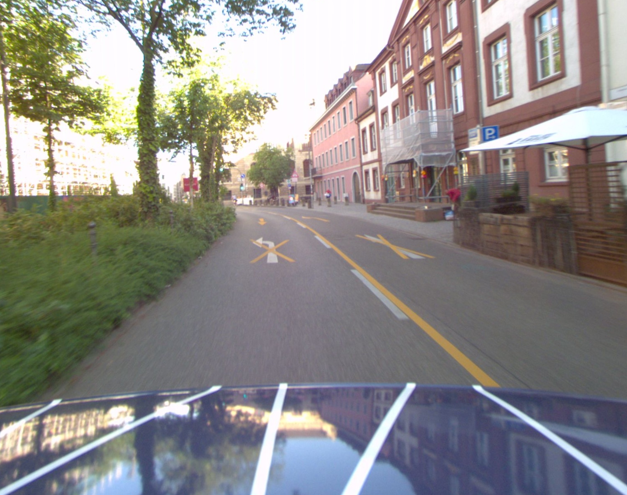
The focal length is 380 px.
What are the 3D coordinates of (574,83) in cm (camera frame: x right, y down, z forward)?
(769, -491, 1128)

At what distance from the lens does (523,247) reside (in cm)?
796

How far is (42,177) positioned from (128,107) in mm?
7669

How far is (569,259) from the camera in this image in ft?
22.2

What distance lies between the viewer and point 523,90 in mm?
13327

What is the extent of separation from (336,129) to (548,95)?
31.9 metres

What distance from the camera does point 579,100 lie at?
442 inches

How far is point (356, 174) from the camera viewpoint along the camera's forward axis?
123ft

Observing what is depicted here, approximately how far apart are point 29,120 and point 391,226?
49.8ft

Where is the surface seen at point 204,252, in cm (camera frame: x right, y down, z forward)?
(-307, 13, 1035)

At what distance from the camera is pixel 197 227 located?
1199 centimetres

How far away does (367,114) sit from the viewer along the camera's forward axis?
1217 inches

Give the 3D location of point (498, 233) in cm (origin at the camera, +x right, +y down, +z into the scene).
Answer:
(393, -34, 850)

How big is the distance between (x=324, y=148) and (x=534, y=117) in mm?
38293

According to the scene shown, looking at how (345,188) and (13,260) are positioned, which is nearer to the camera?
(13,260)

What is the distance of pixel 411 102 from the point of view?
22768 millimetres

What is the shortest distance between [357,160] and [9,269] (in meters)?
33.2

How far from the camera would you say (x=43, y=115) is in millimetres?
11664

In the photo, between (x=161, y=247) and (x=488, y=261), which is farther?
(x=488, y=261)

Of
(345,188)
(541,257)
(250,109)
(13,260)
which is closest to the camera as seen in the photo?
(13,260)

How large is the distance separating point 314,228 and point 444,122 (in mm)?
7824

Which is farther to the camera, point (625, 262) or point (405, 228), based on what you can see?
point (405, 228)

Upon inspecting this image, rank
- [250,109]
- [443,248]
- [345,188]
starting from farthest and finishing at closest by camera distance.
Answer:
[345,188], [250,109], [443,248]
